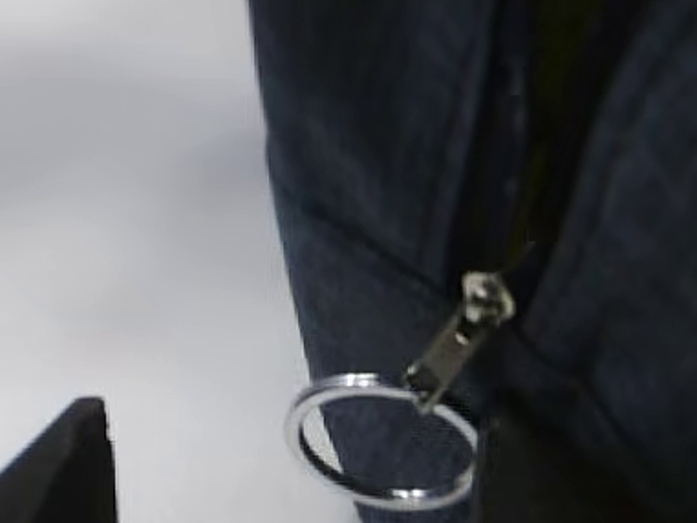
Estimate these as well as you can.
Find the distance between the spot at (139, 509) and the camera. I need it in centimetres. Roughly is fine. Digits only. 19
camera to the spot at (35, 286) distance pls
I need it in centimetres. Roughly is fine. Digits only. 22
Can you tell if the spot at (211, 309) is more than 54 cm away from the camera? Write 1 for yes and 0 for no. 0
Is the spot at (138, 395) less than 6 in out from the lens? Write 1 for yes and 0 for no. 0
